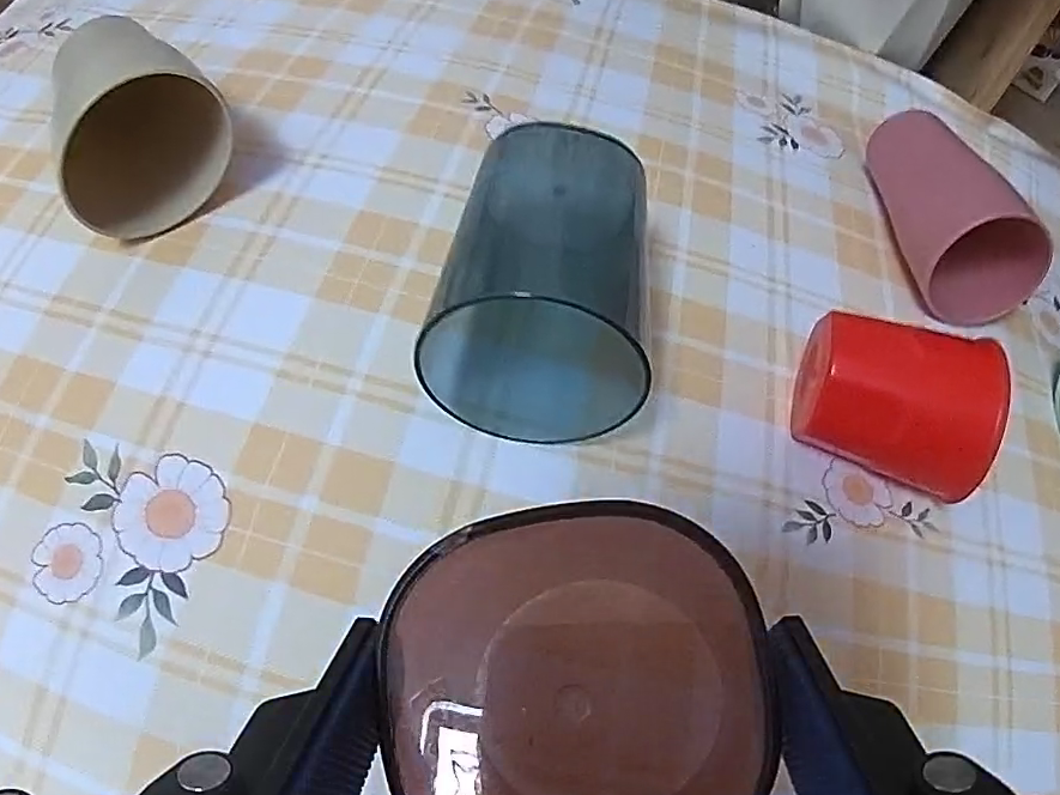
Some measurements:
Reading the picture like a line of English text, which of the pink cup at [958, 217] or the translucent brown cup at [580, 701] would you reach last?
A) the pink cup B) the translucent brown cup
A
To slide the beige cup at [138, 146] away from the centre of the photo, which side of it should I push, left or right?
A) left B) right
B
In image coordinates where y increases downward, which object has the smaller y value: the translucent brown cup at [580, 701] or the pink cup at [958, 217]?
A) the pink cup B) the translucent brown cup
A
If this photo were cropped to just its right half, would most of the pink cup at [958, 217] survive the crop?
A) yes B) no
A
If this were one lens of a stereo pair, which would show the smaller disparity between left and right images: the translucent brown cup at [580, 701] or the pink cup at [958, 217]?
A) the pink cup B) the translucent brown cup
A
If the red cup at [903, 402] were moved to the other side of the smoky blue cup at [537, 289], which way would it travel in the picture, left or right?
A) right B) left
B
